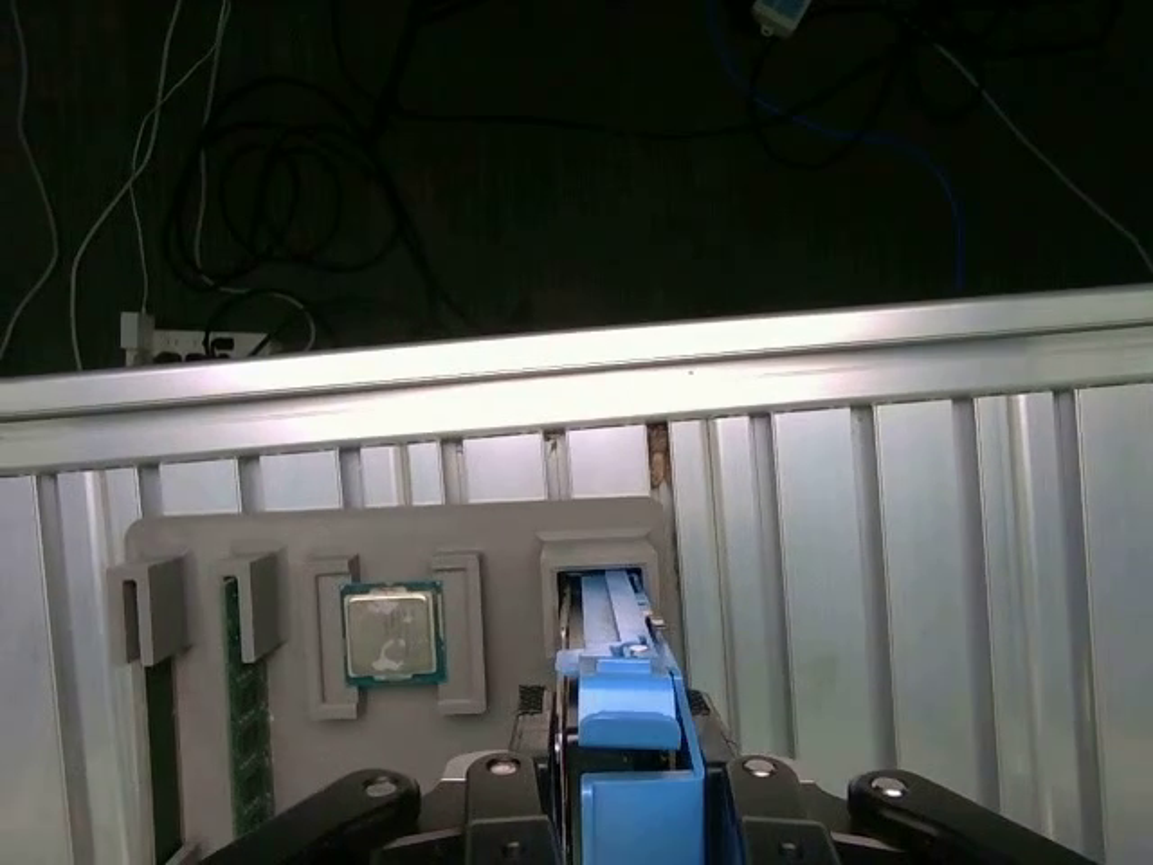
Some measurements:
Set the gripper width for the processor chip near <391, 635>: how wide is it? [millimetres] Somewhere near 36 mm.
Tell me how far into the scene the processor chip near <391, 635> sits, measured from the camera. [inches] Somewhere near 10.1 in.
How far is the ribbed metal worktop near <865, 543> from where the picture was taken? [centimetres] It's roughly 27.8 cm from the lens.
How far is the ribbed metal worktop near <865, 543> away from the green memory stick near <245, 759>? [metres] I get 0.244 m.
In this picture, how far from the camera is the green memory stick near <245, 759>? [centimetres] That's 25.1 cm.
